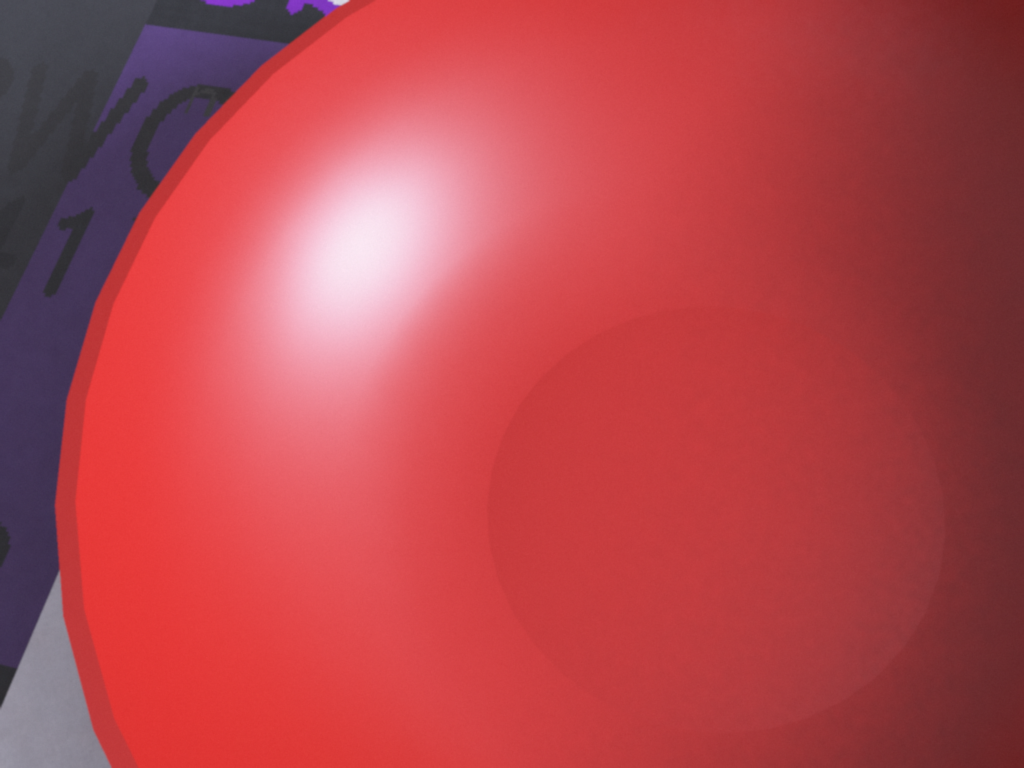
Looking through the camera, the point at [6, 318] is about 25.5 cm away.
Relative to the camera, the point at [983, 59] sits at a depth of 21.6 cm.
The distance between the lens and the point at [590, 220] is 23.9 cm.
